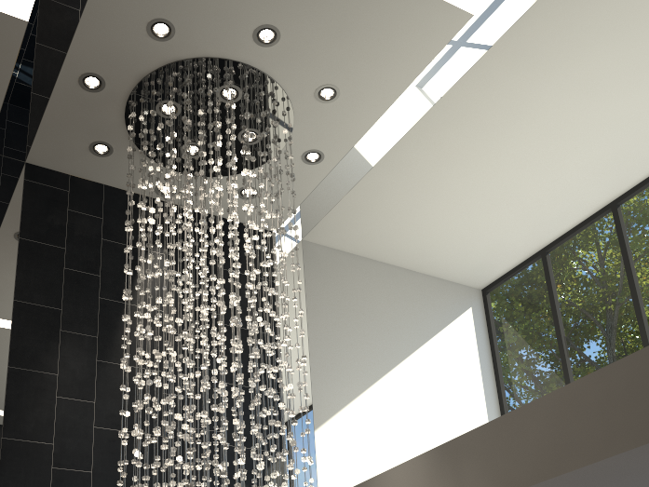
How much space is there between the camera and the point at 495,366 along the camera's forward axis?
8.53m

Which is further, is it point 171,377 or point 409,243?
point 409,243

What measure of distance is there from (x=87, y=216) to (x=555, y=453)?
424cm

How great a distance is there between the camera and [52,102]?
623 cm

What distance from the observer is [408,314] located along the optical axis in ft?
27.1

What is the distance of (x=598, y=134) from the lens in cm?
705

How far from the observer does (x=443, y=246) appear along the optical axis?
828cm

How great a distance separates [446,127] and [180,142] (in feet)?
6.99

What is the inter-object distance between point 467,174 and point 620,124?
1247 millimetres

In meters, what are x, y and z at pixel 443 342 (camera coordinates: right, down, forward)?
(1.23, 1.02, 8.34)

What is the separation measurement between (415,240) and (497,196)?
0.93 meters

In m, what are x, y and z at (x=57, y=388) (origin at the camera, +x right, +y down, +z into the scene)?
(-2.00, 1.07, 5.84)

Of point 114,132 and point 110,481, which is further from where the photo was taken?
point 114,132

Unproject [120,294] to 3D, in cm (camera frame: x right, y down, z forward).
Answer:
(-167, 41, 657)

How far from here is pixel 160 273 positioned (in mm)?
5333

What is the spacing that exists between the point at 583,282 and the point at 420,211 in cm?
171

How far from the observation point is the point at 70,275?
21.0ft

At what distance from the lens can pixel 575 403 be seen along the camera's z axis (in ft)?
14.9

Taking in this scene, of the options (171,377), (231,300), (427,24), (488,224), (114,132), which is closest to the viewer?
(171,377)

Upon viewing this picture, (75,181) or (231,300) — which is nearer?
(231,300)

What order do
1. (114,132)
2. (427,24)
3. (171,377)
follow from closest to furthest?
(171,377) < (427,24) < (114,132)

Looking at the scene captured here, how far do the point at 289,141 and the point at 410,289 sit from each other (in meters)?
2.41

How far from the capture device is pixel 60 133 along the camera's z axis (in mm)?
6506
